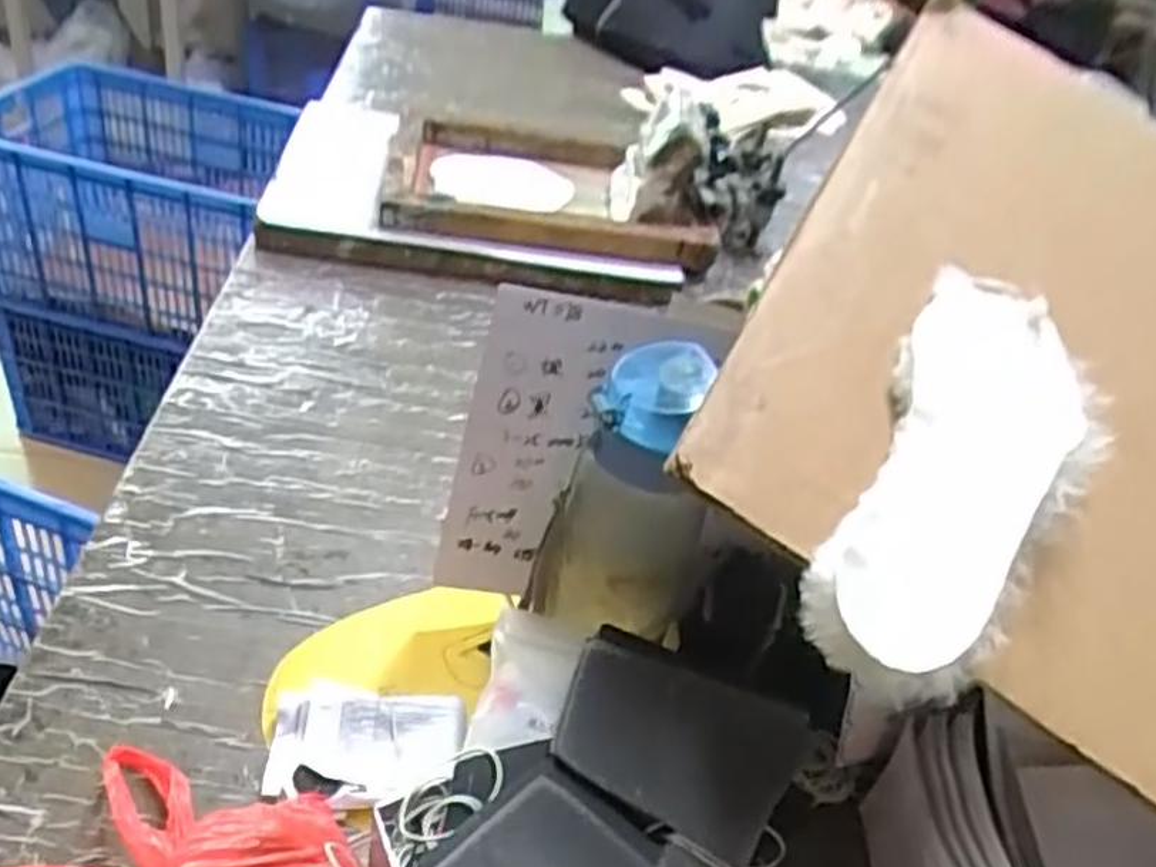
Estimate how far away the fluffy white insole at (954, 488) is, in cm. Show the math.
Endpoints: (1044, 299), (850, 677)
Real size ≈ 19.0 cm
Size in pixels = √((1044 − 850)² + (677 − 299)²) = 425 px
Focal length ≈ 960 px
Distance = focal length × real size ÷ size in pixels = 960 × 19.0 ÷ 425 = 42.9 cm
